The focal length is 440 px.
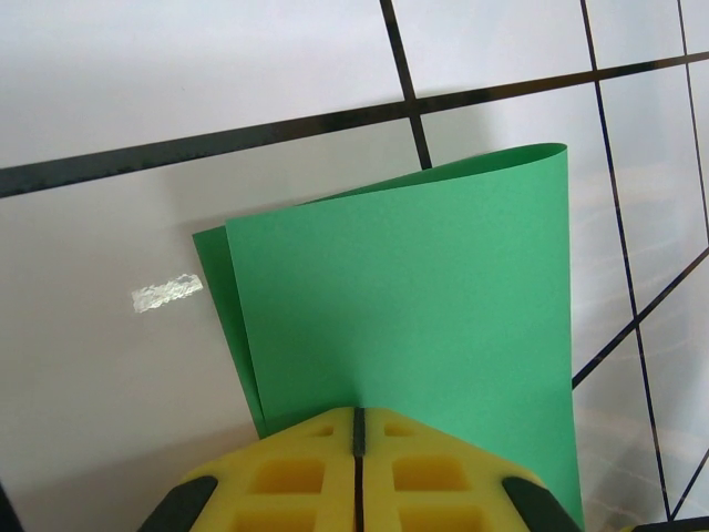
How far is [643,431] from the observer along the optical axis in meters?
0.18

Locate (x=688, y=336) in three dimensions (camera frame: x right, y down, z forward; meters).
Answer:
(0.169, 0.034, 0.218)

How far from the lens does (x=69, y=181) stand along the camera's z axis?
0.219ft

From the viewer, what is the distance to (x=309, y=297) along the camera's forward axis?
8.5 cm

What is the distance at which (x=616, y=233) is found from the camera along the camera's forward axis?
17.3 cm

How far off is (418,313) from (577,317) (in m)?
0.09

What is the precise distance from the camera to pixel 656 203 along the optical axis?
0.20 metres

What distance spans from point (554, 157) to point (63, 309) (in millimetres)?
105

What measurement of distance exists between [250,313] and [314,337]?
0.54 inches

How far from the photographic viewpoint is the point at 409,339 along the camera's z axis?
0.320 feet

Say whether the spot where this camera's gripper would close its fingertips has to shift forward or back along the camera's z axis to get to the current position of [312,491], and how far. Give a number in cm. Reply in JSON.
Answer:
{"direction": "back", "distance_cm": 2.2}

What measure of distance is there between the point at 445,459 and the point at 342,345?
0.099 feet

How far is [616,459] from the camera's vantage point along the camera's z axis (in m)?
0.17

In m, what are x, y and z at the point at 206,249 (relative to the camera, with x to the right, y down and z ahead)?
(-0.026, -0.003, 0.079)

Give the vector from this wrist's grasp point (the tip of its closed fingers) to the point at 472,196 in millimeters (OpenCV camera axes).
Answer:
(25, -50, 4)

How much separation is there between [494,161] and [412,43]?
0.04 meters

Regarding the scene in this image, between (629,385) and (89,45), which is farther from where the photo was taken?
(629,385)

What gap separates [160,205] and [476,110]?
0.296 feet

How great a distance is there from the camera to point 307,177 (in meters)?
0.09

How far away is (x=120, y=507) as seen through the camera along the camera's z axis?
0.230 feet

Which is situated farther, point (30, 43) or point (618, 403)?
point (618, 403)

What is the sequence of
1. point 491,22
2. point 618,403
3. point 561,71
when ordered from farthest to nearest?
point 618,403, point 561,71, point 491,22

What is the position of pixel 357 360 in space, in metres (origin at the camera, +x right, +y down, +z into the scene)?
(0.001, 0.019, 0.092)

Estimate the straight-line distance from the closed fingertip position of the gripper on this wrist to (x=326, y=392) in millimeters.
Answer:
11

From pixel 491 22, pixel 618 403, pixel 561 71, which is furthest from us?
pixel 618 403

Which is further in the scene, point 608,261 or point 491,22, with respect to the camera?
point 608,261

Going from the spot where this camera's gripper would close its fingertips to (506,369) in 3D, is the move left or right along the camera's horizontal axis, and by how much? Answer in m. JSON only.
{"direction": "right", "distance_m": 0.039}
